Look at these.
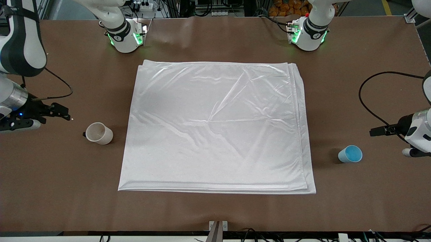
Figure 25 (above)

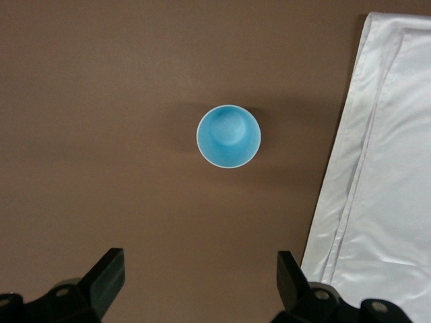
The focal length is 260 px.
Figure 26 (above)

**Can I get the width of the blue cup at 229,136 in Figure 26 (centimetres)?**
Around 7.9 cm.

